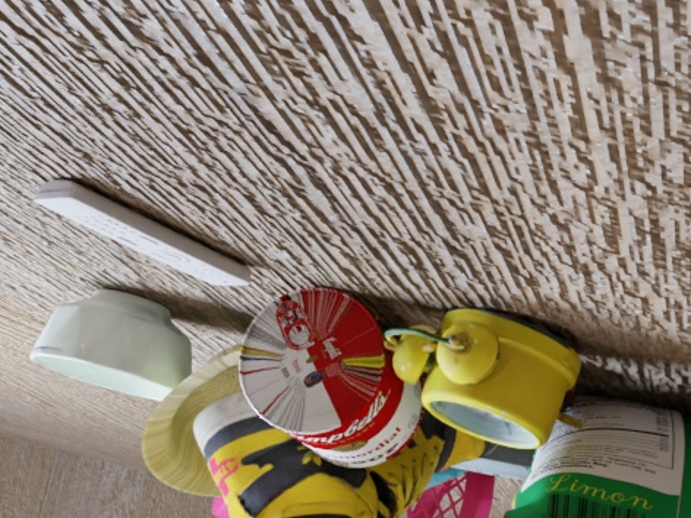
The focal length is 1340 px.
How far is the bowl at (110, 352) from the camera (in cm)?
96.0
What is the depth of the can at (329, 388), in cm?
81.3
